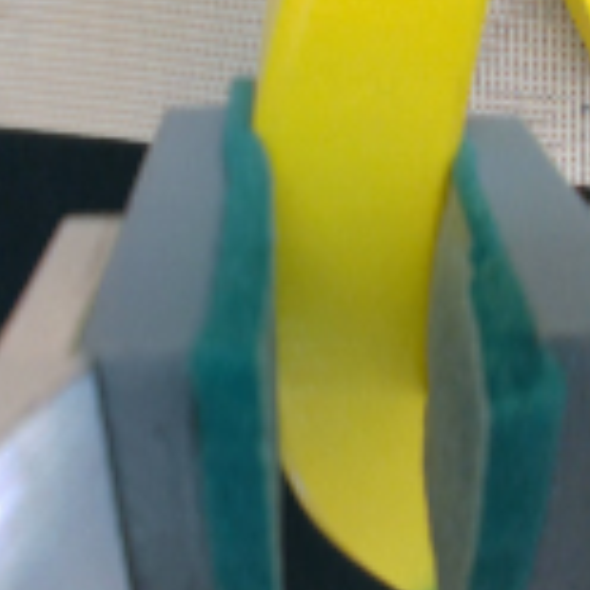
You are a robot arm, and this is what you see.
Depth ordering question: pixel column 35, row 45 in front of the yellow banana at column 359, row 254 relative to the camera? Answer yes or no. No.
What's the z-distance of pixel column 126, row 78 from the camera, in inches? I'd estimate 6 in.
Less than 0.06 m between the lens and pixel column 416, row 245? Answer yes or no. No.
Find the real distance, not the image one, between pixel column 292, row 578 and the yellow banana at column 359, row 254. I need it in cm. Close to 17 cm.
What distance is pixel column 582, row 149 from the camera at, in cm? I'd estimate 16 cm.
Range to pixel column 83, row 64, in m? I'd estimate 0.16 m.
